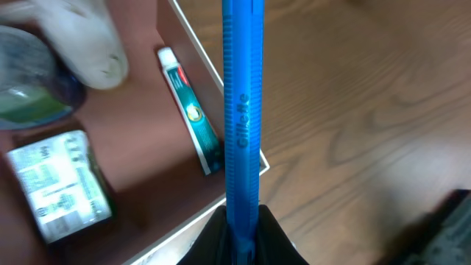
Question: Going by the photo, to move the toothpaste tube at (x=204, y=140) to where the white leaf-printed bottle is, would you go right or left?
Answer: left

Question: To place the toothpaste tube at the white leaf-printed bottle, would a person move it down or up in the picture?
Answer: up

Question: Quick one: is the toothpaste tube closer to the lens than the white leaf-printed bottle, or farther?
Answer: farther

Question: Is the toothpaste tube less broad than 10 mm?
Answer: nope

